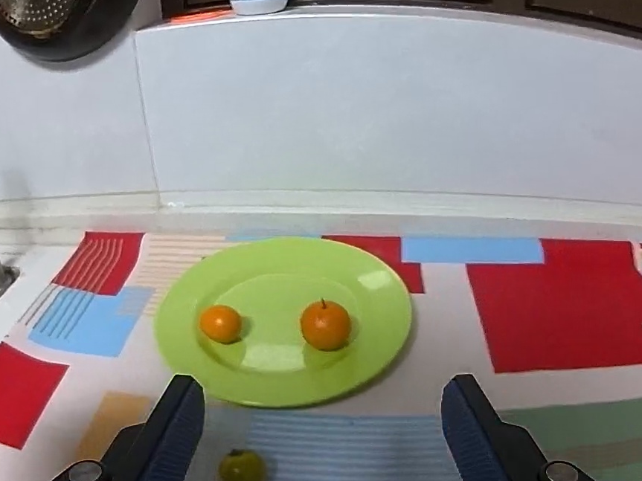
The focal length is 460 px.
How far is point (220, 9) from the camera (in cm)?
43.3
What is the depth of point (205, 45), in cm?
40.5
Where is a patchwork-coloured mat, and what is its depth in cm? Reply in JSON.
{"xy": [553, 312], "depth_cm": 39.2}
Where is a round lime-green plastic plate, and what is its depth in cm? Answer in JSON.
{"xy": [376, 343], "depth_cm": 35.5}
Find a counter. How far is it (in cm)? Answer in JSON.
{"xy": [466, 219], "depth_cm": 47.2}
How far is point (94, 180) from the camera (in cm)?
49.7
